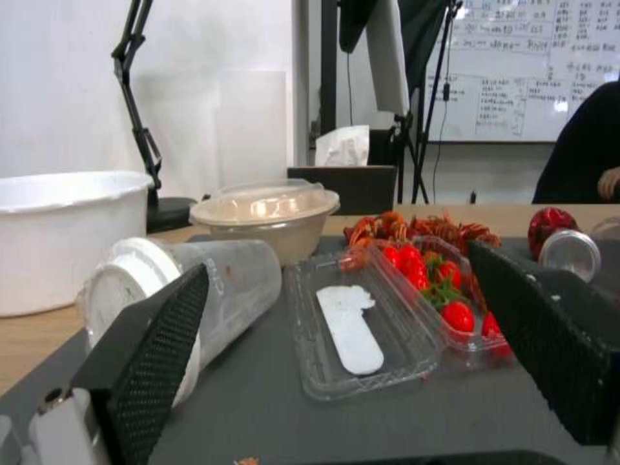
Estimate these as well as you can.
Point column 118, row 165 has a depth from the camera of 76.8 cm.
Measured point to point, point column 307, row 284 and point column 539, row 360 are 29.2 cm apart.
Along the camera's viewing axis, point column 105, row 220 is 34.7 cm out.
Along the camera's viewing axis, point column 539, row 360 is 8.4 cm out.
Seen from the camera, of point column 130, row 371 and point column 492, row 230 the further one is point column 492, row 230.
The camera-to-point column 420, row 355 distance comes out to 24.6 cm.
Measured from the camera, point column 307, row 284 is 36.8 cm away.
